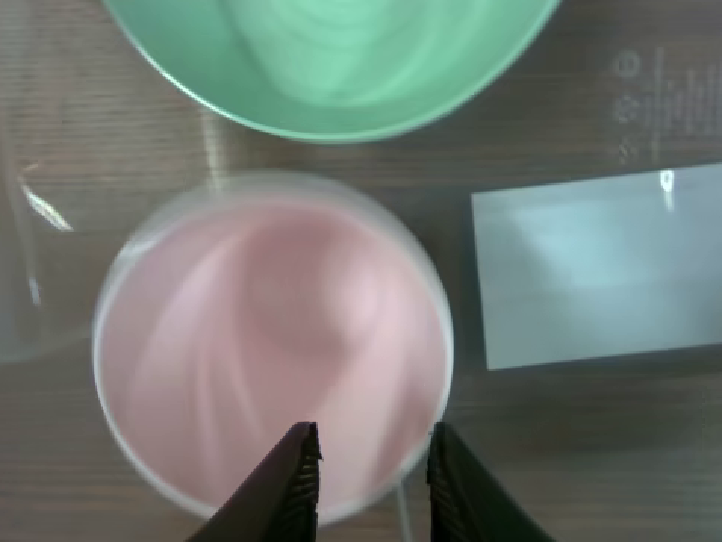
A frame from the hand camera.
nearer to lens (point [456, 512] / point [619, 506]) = point [456, 512]
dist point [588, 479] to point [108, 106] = 24.7 centimeters
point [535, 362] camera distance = 19.7 centimeters
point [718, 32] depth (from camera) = 16.9 centimeters
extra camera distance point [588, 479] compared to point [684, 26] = 3.6 centimeters
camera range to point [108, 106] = 19.1 centimeters
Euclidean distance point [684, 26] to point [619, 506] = 19.3 centimeters
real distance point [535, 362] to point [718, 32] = 13.7 centimeters
